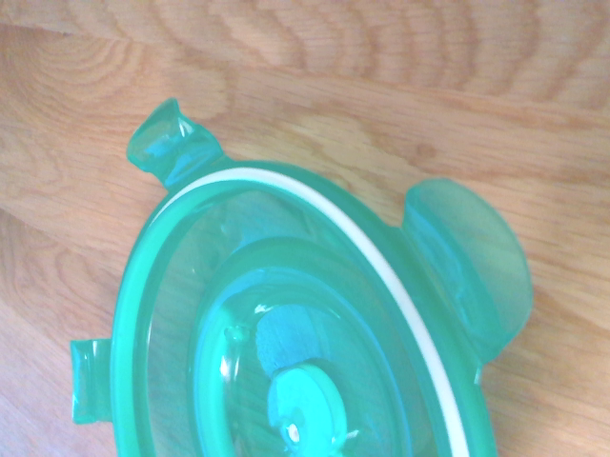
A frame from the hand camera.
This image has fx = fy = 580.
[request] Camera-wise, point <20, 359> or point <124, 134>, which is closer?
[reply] point <124, 134>
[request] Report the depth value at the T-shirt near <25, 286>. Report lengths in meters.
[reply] No T-shirt in view, so I can't say.
